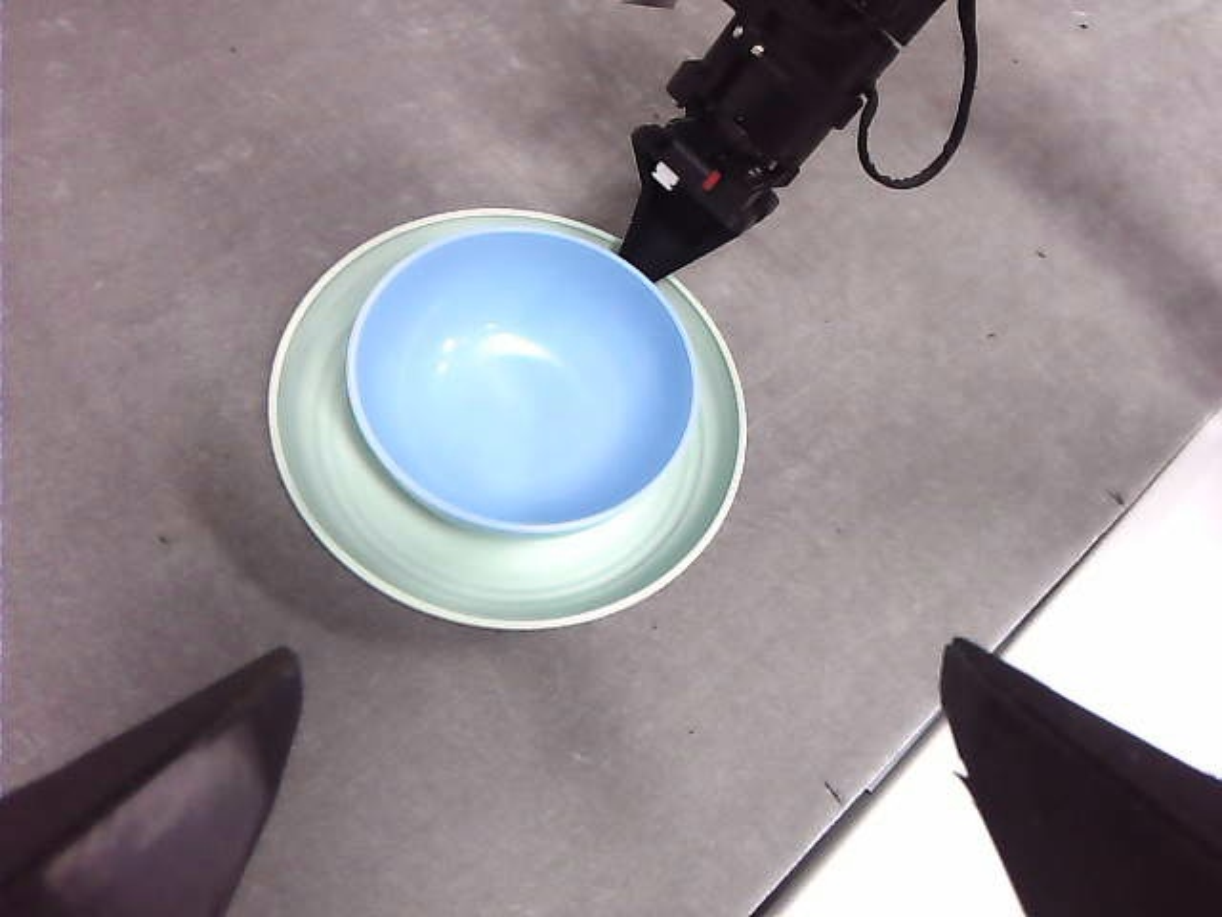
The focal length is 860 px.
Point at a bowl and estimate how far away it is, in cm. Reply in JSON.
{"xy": [524, 383], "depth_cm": 39.6}
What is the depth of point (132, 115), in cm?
44.7
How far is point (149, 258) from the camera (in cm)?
40.6
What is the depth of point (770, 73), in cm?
35.5
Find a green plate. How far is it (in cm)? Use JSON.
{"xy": [451, 572], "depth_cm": 33.6}
